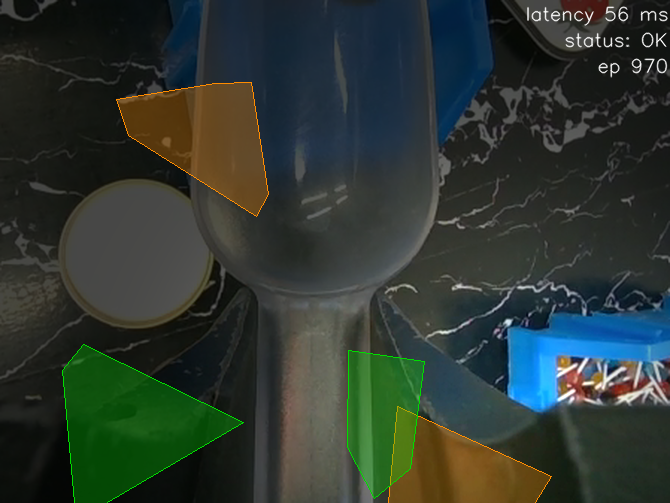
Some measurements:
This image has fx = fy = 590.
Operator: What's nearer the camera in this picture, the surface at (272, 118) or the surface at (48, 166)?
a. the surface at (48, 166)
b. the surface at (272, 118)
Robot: b.
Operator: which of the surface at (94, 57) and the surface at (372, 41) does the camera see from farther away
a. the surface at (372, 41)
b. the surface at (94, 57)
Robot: b.
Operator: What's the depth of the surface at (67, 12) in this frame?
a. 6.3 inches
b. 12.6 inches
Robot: b.
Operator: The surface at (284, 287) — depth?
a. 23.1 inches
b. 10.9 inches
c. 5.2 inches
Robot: c.
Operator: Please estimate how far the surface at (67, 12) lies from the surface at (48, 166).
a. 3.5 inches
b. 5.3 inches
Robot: a.
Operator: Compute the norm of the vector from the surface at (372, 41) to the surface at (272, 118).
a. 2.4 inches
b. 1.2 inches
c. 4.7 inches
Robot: b.
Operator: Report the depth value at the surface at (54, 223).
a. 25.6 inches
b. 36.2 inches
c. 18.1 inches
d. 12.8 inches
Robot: d.
